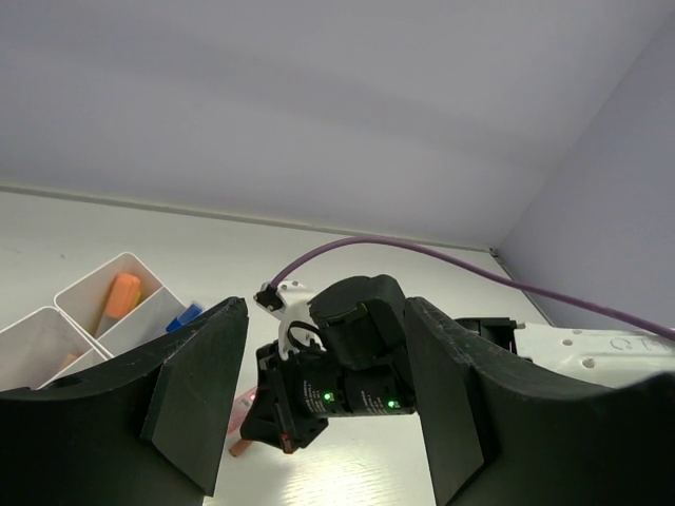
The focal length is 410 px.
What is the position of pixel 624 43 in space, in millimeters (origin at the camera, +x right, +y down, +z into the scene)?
(563, -427, 809)

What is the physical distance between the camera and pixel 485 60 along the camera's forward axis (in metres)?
0.747

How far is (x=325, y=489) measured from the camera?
0.443 metres

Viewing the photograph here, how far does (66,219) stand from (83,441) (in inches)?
26.08

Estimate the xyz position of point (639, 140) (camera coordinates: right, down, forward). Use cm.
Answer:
(59.8, -23.7, 81.6)

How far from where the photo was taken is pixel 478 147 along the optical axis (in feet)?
2.857

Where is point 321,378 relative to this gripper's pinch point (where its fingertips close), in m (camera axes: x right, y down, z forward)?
(-0.010, 0.085, 0.199)

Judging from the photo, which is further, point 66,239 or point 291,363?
point 66,239

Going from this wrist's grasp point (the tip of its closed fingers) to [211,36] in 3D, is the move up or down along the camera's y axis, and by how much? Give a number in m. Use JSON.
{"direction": "up", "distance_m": 0.339}

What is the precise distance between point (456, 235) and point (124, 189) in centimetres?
73.9

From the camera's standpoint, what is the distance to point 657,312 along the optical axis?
766mm

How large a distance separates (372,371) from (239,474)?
212 millimetres

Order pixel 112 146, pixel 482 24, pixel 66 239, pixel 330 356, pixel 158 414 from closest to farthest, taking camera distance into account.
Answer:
pixel 158 414 → pixel 330 356 → pixel 66 239 → pixel 112 146 → pixel 482 24

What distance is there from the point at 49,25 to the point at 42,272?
1.054 ft

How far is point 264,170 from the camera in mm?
758

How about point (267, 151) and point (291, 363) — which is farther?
point (267, 151)

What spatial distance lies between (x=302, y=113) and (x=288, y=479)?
55.7 centimetres

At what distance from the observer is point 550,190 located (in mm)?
993

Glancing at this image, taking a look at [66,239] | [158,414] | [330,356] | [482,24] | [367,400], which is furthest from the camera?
[482,24]

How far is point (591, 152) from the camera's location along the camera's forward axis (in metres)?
0.904

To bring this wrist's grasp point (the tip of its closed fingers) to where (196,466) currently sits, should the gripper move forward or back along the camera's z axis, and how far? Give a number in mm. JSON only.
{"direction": "back", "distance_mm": 51}

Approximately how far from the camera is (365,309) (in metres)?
0.299

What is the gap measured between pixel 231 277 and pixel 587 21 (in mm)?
790

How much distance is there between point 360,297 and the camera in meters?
0.306

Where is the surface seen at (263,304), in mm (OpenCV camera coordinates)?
(-72, 42, 386)

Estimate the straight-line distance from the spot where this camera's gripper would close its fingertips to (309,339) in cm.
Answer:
24.7

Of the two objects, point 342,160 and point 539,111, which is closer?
point 342,160
